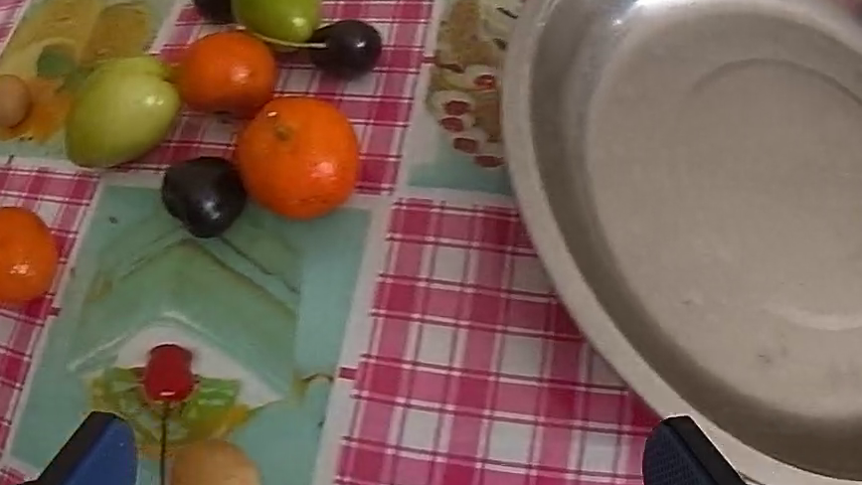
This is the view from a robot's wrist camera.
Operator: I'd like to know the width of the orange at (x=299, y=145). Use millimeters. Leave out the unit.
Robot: 39
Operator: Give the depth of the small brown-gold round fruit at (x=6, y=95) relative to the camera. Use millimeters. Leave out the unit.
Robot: 240
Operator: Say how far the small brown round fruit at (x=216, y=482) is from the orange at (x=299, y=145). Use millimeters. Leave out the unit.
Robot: 101
